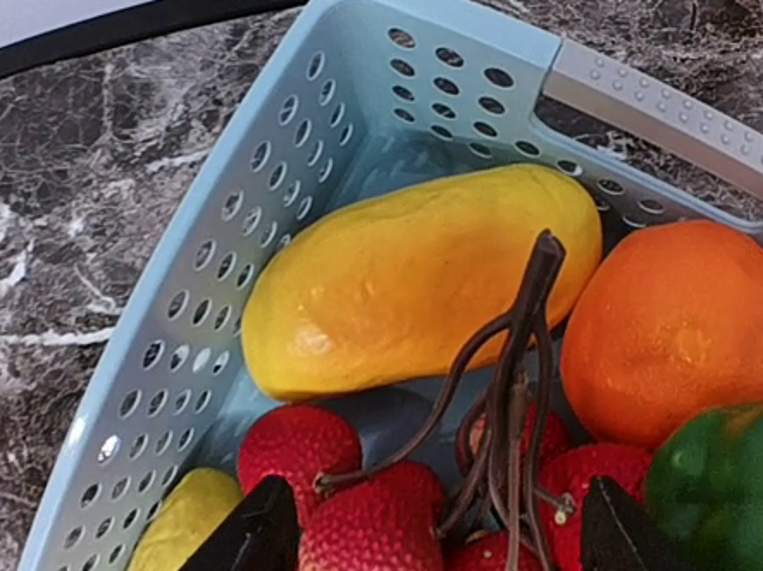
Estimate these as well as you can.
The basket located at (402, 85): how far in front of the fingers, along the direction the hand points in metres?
approximately 0.122m
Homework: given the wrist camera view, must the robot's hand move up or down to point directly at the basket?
up
